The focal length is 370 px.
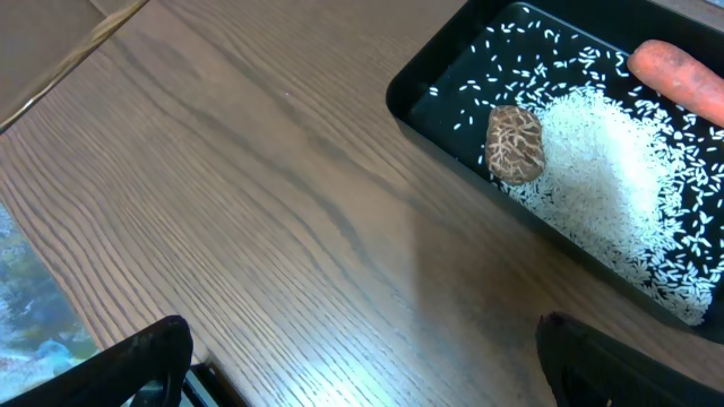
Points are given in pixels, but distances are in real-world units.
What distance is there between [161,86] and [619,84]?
422mm

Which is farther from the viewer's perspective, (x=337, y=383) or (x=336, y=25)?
(x=336, y=25)

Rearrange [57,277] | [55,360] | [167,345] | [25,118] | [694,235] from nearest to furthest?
1. [167,345]
2. [694,235]
3. [55,360]
4. [57,277]
5. [25,118]

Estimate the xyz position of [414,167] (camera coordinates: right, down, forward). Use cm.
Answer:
(4.0, -3.0, 30.1)

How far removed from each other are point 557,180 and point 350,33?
0.230 m

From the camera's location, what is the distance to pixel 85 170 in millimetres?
360

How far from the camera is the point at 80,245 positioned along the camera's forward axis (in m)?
0.334

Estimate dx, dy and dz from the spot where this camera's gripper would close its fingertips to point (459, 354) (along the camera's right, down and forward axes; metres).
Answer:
(0.067, 0.071, 0.159)

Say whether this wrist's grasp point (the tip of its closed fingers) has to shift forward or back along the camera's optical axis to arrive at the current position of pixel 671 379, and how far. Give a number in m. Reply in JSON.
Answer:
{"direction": "back", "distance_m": 0.034}

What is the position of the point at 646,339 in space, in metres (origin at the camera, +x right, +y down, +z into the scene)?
(0.184, 0.089, 0.238)

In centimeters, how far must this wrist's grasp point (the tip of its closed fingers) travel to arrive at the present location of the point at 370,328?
18.4

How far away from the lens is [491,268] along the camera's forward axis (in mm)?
268

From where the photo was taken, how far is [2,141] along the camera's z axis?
1.283ft

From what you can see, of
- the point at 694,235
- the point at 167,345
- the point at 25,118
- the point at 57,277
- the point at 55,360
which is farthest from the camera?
the point at 25,118

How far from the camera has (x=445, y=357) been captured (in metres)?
0.255

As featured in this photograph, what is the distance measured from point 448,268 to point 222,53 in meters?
0.307

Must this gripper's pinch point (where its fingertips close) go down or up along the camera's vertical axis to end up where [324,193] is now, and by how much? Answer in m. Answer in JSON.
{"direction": "up", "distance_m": 0.042}

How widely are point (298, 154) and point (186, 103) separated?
0.137m

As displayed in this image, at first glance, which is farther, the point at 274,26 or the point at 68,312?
the point at 274,26

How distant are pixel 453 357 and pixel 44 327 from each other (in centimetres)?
34.3

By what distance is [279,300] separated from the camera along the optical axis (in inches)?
11.32

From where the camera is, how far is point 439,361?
0.255 metres

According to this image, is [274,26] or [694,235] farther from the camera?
[274,26]

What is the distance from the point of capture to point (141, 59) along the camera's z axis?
0.392 metres

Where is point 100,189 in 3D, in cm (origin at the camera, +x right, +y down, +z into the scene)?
(-25.5, -1.4, 35.0)

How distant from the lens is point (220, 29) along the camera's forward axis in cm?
38.5

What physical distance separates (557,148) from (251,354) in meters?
0.282
